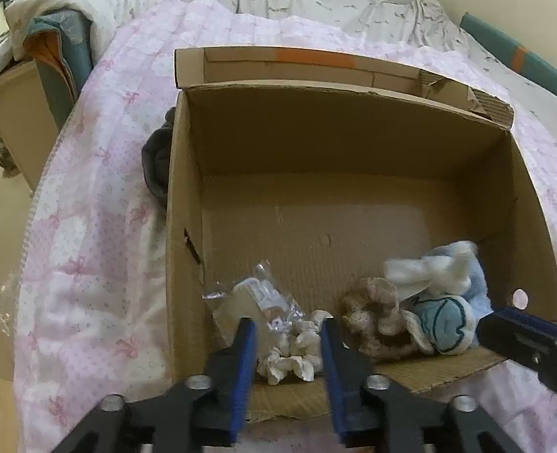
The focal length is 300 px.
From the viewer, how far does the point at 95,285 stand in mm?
216

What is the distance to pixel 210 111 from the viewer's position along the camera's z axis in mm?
182

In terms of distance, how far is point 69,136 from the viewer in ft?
1.019

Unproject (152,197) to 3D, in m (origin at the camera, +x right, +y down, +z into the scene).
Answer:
(-0.128, -0.032, 0.282)

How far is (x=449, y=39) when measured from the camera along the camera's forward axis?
0.966 m

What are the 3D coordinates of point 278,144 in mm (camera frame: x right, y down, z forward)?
(0, -65, 228)

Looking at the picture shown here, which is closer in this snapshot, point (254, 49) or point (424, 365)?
point (424, 365)

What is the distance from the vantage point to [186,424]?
0.189 feet

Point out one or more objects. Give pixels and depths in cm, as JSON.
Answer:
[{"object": "bag", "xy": [265, 301], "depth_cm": 21.3}, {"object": "box", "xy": [339, 134], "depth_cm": 22.1}, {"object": "bedspread", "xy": [90, 220], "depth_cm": 24.3}, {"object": "scrunchie", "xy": [375, 318], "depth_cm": 20.7}]

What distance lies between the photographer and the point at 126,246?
249 millimetres

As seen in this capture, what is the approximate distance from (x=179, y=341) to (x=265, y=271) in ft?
0.382

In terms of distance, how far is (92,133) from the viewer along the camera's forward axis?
0.966ft

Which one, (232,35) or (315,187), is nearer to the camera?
(315,187)

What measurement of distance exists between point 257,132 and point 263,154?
0.096 feet

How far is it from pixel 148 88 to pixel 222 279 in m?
0.327

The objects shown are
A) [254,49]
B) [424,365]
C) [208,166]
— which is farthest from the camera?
[254,49]

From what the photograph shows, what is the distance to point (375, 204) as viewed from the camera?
27.0 cm

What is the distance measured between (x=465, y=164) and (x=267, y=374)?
278 mm
